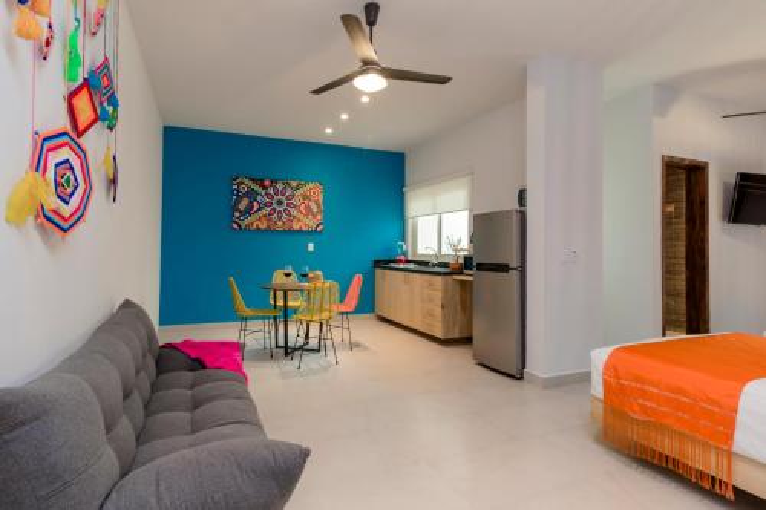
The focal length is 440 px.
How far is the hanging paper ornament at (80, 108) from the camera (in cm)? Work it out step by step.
Endpoints: (85, 79), (79, 137)
Physical size ≈ 24.3 cm
Apparent size = √((85 - 79)² + (137 - 79)²) = 58 px
Distance = focal length × physical size / apparent size = 440 × 24.3 / 58 = 184.3 cm
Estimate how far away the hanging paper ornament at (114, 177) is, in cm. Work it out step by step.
Endpoints: (113, 153), (113, 202)
Physical size ≈ 28.5 cm
Apparent size = 202 - 153 = 49 px
Distance = focal length × physical size / apparent size = 440 × 28.5 / 49 = 255.9 cm
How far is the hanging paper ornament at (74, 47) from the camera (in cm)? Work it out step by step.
Endpoints: (77, 0), (73, 84)
Physical size ≈ 32.7 cm
Apparent size = √((77 - 73)² + (84 - 0)²) = 84 px
Distance = focal length × physical size / apparent size = 440 × 32.7 / 84 = 171.3 cm
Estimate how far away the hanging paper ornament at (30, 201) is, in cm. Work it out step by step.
Endpoints: (4, 215), (52, 189)
Physical size ≈ 15.8 cm
Apparent size = √((52 - 4)² + (215 - 189)²) = 55 px
Distance = focal length × physical size / apparent size = 440 × 15.8 / 55 = 126.4 cm
